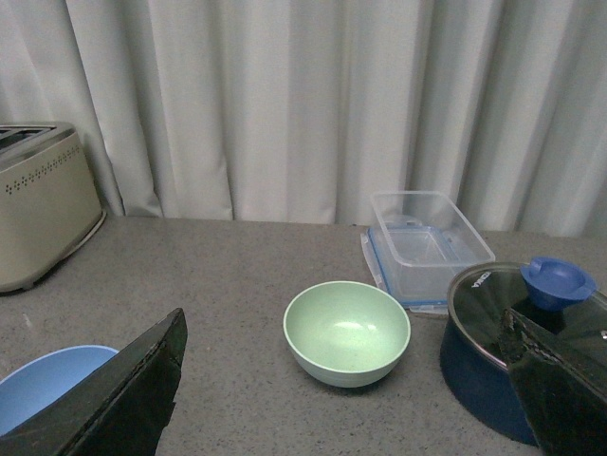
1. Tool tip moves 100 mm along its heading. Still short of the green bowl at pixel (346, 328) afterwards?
Yes.
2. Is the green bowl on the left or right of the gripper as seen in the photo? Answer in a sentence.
That's right.
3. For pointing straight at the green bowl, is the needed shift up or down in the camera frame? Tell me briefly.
Should be down.
